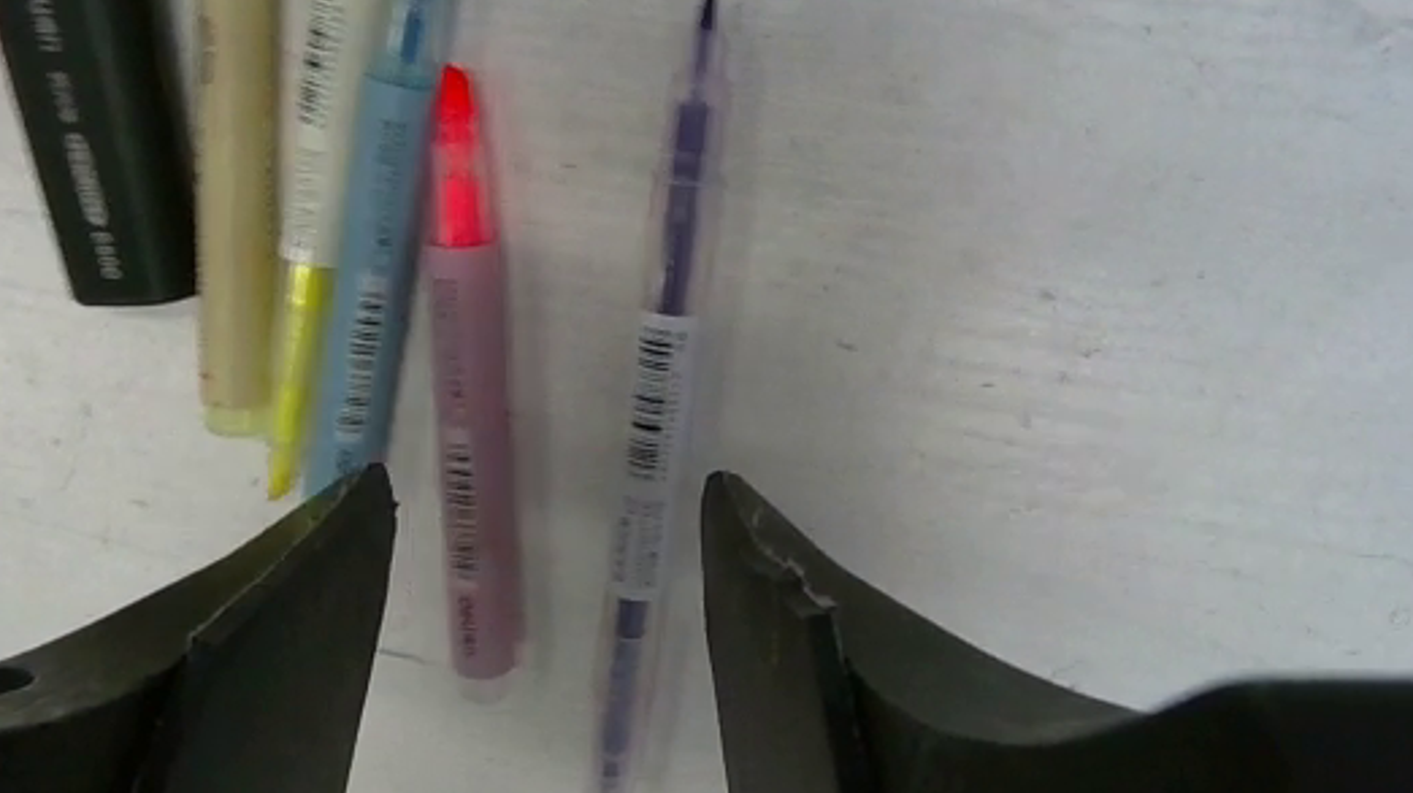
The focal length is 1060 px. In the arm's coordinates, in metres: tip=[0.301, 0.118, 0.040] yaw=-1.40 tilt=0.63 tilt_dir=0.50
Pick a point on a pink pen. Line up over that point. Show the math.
Pink pen: at (466, 393)
Going straight down, the gripper lands at: (586, 437)
Error right in the image ≈ -0.017 m
Error up in the image ≈ 0.009 m
Image right, in the arm's axes = (cos(yaw), sin(yaw)) = (cos(-1.40), sin(-1.40)) = (0.170, -0.985)
Image up, in the arm's axes = (-sin(yaw), cos(yaw)) = (0.985, 0.170)
Move = error right * image right + error up * image up = -0.017 * (0.170, -0.985) + 0.009 * (0.985, 0.170) = (0.006, 0.018) m
Goal = tip + move = (0.301, 0.118) + (0.006, 0.018) = (0.307, 0.136) m
Length of the move = sqrt(0.006^2 + 0.018^2) = 0.019 m
Lined up before moving (within 0.02 m)? 0.019 < 0.02, so yes
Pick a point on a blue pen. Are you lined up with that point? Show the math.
Blue pen: at (385, 204)
Going straight down, the gripper lands at: (586, 437)
Error right in the image ≈ -0.029 m
Error up in the image ≈ 0.038 m
Image right, in the arm's axes = (cos(yaw), sin(yaw)) = (cos(-1.40), sin(-1.40)) = (0.170, -0.985)
Image up, in the arm's axes = (-sin(yaw), cos(yaw)) = (0.985, 0.170)
Move = error right * image right + error up * image up = -0.029 * (0.170, -0.985) + 0.038 * (0.985, 0.170) = (0.033, 0.035) m
Goal = tip + move = (0.301, 0.118) + (0.033, 0.035) = (0.334, 0.153) m
Length of the move = sqrt(0.033^2 + 0.035^2) = 0.048 m
Lined up (within 0.02 m)? 0.048 >= 0.02, so no
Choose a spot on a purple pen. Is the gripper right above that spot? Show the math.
Purple pen: at (656, 447)
Going straight down, the gripper lands at: (586, 437)
Error right in the image ≈ 0.014 m
Error up in the image ≈ 0.003 m
Image right, in the arm's axes = (cos(yaw), sin(yaw)) = (cos(-1.40), sin(-1.40)) = (0.170, -0.985)
Image up, in the arm's axes = (-sin(yaw), cos(yaw)) = (0.985, 0.170)
Move = error right * image right + error up * image up = 0.014 * (0.170, -0.985) + 0.003 * (0.985, 0.170) = (0.005, -0.013) m
Goal = tip + move = (0.301, 0.118) + (0.005, -0.013) = (0.306, 0.105) m
Length of the move = sqrt(0.005^2 + (-0.013)^2) = 0.014 m
Lined up (within 0.02 m)? 0.014 < 0.02, so yes
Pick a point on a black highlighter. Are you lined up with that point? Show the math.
Black highlighter: at (60, 41)
Going straight down, the gripper lands at: (586, 437)
Error right in the image ≈ -0.077 m
Error up in the image ≈ 0.062 m
Image right, in the arm's axes = (cos(yaw), sin(yaw)) = (cos(-1.40), sin(-1.40)) = (0.170, -0.985)
Image up, in the arm's axes = (-sin(yaw), cos(yaw)) = (0.985, 0.170)
Move = error right * image right + error up * image up = -0.077 * (0.170, -0.985) + 0.062 * (0.985, 0.170) = (0.048, 0.086) m
Goal = tip + move = (0.301, 0.118) + (0.048, 0.086) = (0.349, 0.204) m
Length of the move = sqrt(0.048^2 + 0.086^2) = 0.098 m
Lined up (within 0.02 m)? 0.098 >= 0.02, so no
